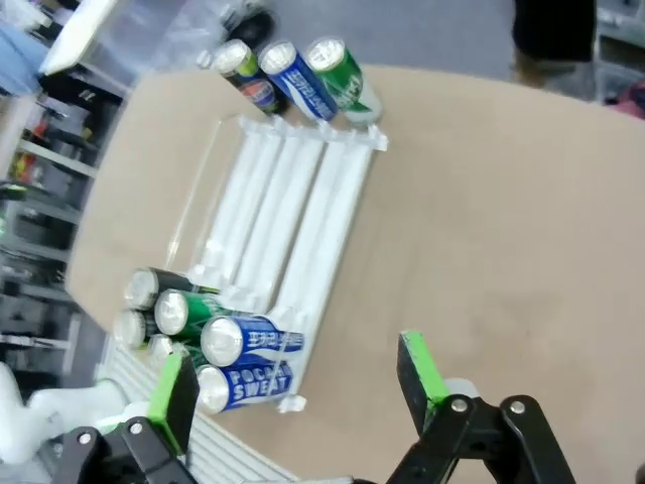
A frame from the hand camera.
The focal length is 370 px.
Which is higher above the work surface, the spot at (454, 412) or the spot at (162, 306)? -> the spot at (454, 412)
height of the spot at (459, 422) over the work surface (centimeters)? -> 32.6 centimetres
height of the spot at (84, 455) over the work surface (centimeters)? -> 38.2 centimetres
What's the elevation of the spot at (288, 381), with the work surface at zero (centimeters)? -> 2.7 centimetres
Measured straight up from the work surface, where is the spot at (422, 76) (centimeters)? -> 0.0 centimetres
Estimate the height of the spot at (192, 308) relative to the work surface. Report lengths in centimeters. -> 13.1 centimetres
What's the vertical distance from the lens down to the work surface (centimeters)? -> 43.1 centimetres
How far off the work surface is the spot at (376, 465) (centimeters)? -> 0.0 centimetres
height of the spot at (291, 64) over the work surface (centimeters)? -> 13.1 centimetres
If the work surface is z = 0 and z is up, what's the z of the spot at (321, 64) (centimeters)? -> 13.7 centimetres
